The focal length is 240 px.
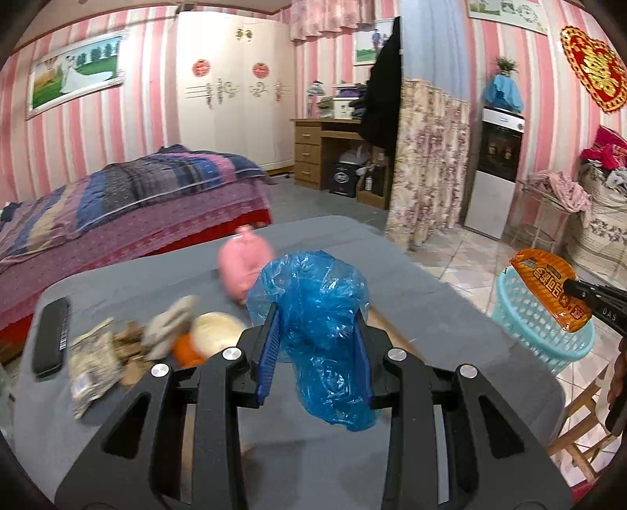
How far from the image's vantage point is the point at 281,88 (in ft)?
8.32

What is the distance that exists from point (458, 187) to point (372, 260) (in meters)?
1.45

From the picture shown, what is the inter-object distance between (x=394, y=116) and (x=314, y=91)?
1187 millimetres

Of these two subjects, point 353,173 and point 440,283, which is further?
point 353,173

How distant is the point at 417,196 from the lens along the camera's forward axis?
44.18 inches

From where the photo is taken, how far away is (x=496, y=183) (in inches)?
54.97

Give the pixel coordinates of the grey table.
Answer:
(118, 283)

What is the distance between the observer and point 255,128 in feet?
8.36

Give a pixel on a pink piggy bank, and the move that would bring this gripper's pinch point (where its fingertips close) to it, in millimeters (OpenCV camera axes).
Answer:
(243,263), offset (-83, -18, 151)

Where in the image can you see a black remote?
(53, 337)

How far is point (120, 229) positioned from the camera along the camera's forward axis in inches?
31.57

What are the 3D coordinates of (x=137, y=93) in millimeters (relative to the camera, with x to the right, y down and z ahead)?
(-2013, -1786, 1773)

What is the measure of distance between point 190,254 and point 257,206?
3.100ft

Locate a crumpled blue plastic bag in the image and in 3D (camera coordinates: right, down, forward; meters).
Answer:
[318, 310], at (0.002, 0.029, 0.112)

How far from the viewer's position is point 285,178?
287.1cm

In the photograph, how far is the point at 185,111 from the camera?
1886mm

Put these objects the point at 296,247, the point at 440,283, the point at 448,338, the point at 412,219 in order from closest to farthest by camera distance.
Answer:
the point at 448,338 → the point at 440,283 → the point at 296,247 → the point at 412,219

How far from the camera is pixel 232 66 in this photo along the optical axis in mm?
1985

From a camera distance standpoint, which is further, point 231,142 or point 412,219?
point 231,142

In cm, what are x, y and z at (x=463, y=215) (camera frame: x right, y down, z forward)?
(128.9, -28.9, 177.5)

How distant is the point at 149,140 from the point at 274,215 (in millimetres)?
1948
